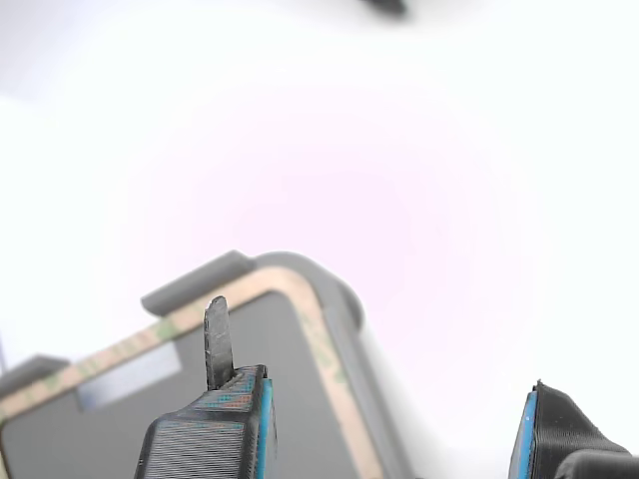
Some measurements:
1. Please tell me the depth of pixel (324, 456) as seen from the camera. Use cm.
Around 29.6 centimeters.
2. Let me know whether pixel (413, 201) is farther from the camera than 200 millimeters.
Yes.
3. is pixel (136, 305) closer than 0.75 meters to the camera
Yes.
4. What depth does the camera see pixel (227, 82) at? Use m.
Around 0.409 meters.
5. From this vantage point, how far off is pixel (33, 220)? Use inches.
Around 17.1 inches.
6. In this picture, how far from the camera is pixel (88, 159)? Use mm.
Around 429 millimeters.
